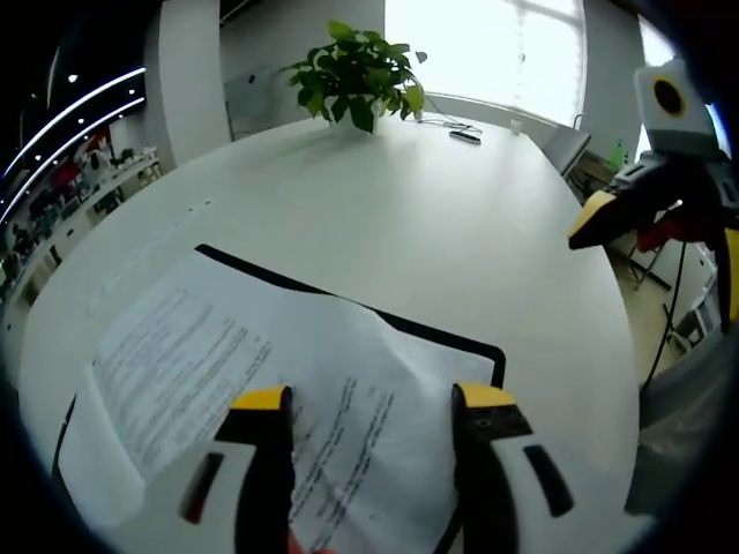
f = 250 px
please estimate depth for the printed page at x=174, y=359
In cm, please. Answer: The printed page at x=174, y=359 sits about 12.3 cm away.
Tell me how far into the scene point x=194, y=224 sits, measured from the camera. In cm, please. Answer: 27.4 cm or so.
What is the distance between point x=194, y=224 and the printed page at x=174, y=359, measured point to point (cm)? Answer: It's about 23.1 cm.
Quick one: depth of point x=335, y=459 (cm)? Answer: It's roughly 9.1 cm from the lens.
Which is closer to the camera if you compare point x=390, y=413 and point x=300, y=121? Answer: That would be point x=390, y=413.
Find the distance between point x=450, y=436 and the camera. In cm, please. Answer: Its depth is about 9.7 cm.
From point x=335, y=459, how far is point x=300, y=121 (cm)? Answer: They're about 134.5 cm apart.
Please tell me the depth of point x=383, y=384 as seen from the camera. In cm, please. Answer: Maybe 12.0 cm.
